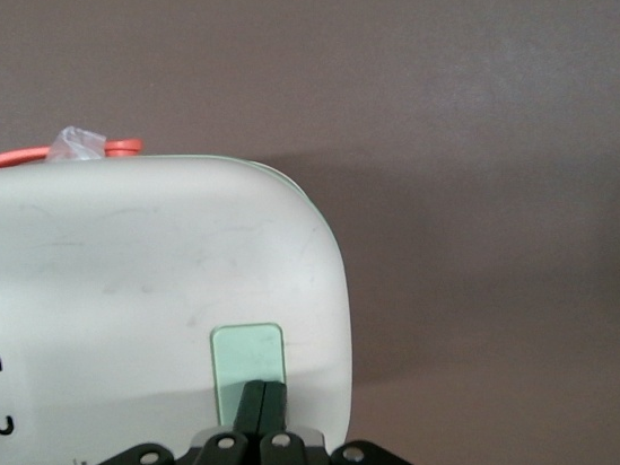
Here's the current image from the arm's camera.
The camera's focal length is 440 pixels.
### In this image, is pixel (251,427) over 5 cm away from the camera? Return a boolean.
True

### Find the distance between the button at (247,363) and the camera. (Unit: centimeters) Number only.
15.1

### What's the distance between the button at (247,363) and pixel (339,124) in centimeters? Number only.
21.4

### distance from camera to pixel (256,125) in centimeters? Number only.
31.8

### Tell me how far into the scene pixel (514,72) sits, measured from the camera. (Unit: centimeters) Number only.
31.7

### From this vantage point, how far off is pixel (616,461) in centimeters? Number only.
37.2

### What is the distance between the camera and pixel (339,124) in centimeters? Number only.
31.9

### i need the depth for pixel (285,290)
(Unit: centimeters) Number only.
15.0

